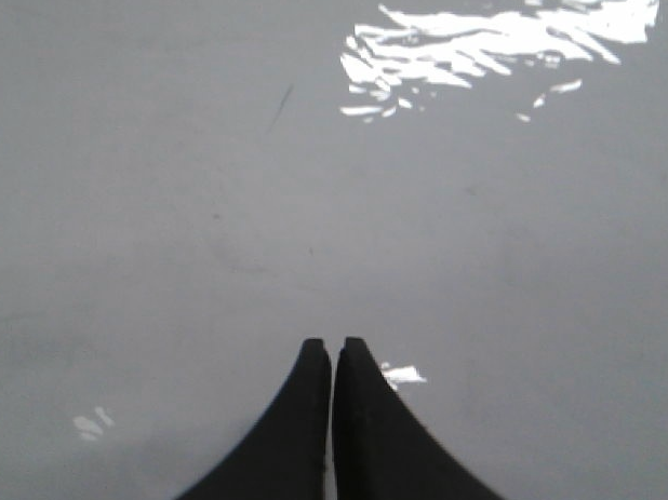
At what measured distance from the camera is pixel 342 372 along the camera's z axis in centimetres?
9.9

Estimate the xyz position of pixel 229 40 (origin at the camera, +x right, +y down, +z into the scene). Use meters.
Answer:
(-0.033, -0.067, 0.169)

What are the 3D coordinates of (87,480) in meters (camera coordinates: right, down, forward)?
(-0.069, 0.064, 0.152)

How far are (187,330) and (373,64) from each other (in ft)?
0.328

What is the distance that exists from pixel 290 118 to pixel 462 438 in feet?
0.351

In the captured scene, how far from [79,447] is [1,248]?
0.206ft

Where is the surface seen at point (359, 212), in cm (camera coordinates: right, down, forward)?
(0.8, -1.2, 16.1)

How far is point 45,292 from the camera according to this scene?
15.9cm

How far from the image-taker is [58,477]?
15.2 cm

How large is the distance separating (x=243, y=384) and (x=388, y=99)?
97 millimetres

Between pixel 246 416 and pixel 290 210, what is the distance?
61mm

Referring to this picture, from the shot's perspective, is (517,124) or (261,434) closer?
(261,434)

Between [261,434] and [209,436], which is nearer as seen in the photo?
[261,434]

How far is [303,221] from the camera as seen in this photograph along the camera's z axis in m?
0.161

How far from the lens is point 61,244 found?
6.32 inches

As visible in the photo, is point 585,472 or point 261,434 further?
point 585,472

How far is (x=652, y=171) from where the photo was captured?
161 millimetres

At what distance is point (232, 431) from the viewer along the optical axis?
0.506 ft

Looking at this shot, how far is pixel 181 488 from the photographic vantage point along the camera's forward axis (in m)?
0.153

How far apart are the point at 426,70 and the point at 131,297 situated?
0.374ft

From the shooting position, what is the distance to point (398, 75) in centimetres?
16.7
